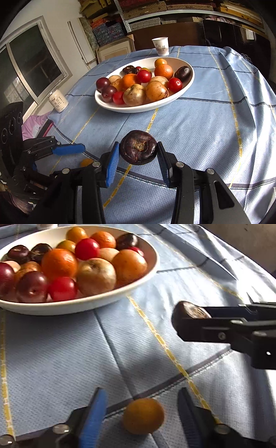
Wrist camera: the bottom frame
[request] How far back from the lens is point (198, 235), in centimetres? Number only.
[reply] 45.0
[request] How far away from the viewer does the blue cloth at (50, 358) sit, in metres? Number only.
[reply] 0.162
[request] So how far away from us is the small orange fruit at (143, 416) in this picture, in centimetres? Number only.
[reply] 11.7
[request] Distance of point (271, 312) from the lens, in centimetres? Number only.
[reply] 14.5
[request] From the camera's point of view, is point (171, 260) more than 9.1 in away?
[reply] Yes.
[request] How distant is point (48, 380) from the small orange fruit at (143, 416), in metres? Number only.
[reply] 0.087
